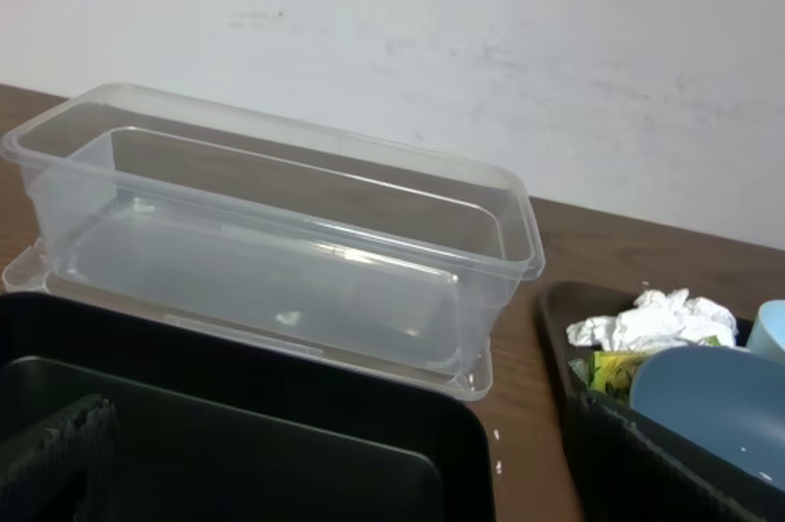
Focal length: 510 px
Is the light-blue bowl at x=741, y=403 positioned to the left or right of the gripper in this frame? right
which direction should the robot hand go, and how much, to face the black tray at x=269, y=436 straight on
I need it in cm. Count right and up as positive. -3.7, -14.5
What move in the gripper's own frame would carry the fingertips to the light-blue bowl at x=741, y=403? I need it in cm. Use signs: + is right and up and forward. 25.7, -16.3, 17.3
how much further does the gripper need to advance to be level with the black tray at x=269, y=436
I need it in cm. 13.1
